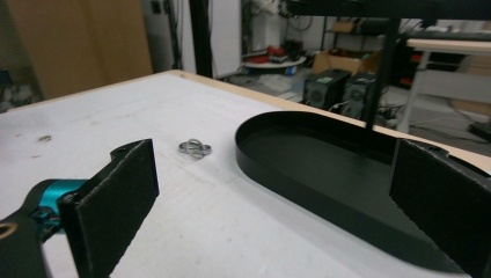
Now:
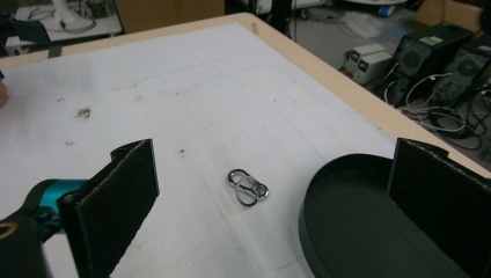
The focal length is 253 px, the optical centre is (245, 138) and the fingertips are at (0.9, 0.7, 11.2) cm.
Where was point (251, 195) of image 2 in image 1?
[198, 153]
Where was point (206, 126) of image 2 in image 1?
[156, 128]
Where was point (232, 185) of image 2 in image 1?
[183, 151]
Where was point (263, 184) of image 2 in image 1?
[206, 145]
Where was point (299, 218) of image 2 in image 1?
[236, 154]
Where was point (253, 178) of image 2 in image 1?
[199, 142]
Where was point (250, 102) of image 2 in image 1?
[188, 111]
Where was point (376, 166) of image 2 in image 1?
[284, 122]
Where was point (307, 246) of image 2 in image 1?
[247, 161]
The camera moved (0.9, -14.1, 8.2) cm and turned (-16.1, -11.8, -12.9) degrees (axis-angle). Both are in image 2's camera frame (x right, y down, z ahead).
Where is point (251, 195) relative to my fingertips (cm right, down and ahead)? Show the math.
In image 1: (198, 153)
Lens distortion: small
Without the rotation = (198, 153) rotated by (16.1, 11.8, 12.9) degrees = (256, 76)
Parallax in y = 76 - 195 = -119 px
Pixels from centre = 76 - 138 = -62 px
Depth = (focal length * move down - pixels from centre * move ahead) / parallax = (253 * (-14.1) - (-62) * 8.2) / (-119) = (-3567.3 - (-508.4)) / (-119) = -3058.9 / (-119) = 25.7 cm
Right of the camera = (x - centre x) * depth / focal length = (251 - 245) * 25.7 / 253 = 0.6 cm
Down from the camera = (y - centre y) * depth / focal length = (195 - 138) * 25.7 / 253 = 5.8 cm
Offset = (right, down, depth) - fingertips = (0.6, 5.8, 25.7) - (0.9, 0.7, 11.2) = (-0.3, 5.1, 14.5) cm
Between the fingers? no
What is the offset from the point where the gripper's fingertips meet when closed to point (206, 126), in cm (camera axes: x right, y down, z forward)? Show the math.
In image 1: (156, 128)
Lens distortion: small
Without the rotation = (156, 128) rotated by (16.1, 11.8, 12.9) degrees = (220, 42)
Parallax in y = 42 - 126 = -84 px
Pixels from centre = 42 - 138 = -96 px
Depth = (focal length * move down - pixels from centre * move ahead) / parallax = (253 * (-14.1) - (-96) * 8.2) / (-84) = (-3567.3 - (-787.2)) / (-84) = -2780.1 / (-84) = 33.1 cm
Right of the camera = (x - centre x) * depth / focal length = (206 - 245) * 33.1 / 253 = -5.1 cm
Down from the camera = (y - centre y) * depth / focal length = (126 - 138) * 33.1 / 253 = -1.6 cm
Offset = (right, down, depth) - fingertips = (-5.1, -1.6, 33.1) - (0.9, 0.7, 11.2) = (-6.0, -2.3, 21.9) cm
Between the fingers? no
